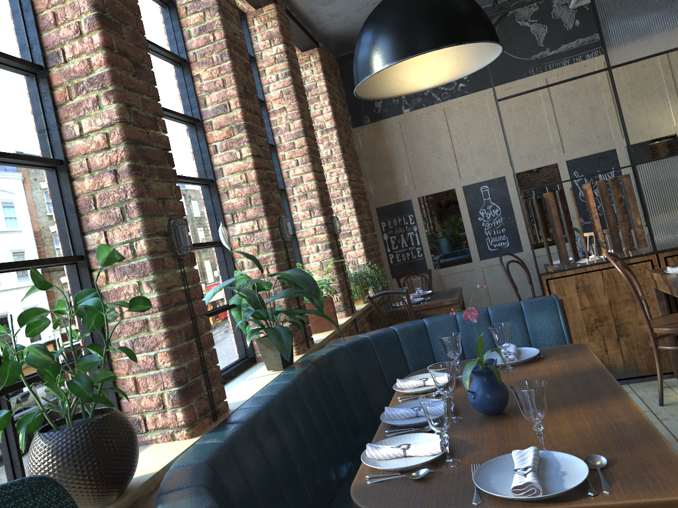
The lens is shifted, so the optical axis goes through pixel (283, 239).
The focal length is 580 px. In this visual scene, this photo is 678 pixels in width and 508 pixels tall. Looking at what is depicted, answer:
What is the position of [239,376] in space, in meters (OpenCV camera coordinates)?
(-0.22, 0.68, 2.89)

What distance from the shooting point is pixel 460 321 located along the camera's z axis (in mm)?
3183

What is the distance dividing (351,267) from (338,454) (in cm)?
302

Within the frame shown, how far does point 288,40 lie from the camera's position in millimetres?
4438

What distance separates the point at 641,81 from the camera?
535cm

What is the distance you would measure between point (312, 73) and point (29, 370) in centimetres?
436

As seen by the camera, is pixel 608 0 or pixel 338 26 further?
pixel 338 26

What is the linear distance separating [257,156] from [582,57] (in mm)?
3961

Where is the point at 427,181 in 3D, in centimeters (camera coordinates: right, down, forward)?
(147, -59, 598)

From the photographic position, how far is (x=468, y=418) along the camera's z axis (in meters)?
1.99

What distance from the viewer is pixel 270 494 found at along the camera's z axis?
188 cm

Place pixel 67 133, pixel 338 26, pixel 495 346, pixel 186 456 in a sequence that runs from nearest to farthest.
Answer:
pixel 186 456
pixel 67 133
pixel 495 346
pixel 338 26

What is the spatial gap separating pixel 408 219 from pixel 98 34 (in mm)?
4527

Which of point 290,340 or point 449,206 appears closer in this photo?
point 290,340

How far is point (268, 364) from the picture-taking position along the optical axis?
2796 millimetres

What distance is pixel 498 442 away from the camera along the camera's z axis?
1.73 meters

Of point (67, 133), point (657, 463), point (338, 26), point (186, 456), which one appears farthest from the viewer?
point (338, 26)

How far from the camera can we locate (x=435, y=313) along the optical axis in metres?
4.71

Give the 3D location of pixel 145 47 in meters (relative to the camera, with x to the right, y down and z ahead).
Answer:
(-0.54, -0.74, 2.25)

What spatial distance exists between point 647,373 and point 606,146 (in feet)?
7.99

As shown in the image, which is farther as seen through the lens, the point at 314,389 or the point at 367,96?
the point at 314,389

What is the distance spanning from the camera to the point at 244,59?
337 cm

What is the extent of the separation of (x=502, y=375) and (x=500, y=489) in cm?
106
